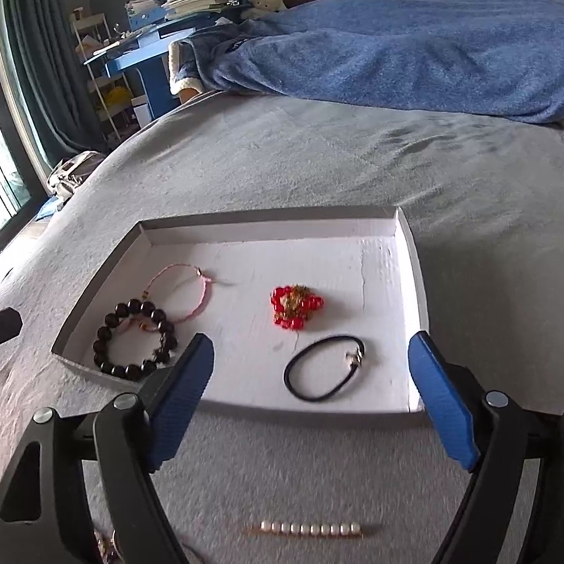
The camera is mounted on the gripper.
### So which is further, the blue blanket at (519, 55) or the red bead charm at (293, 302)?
It would be the blue blanket.

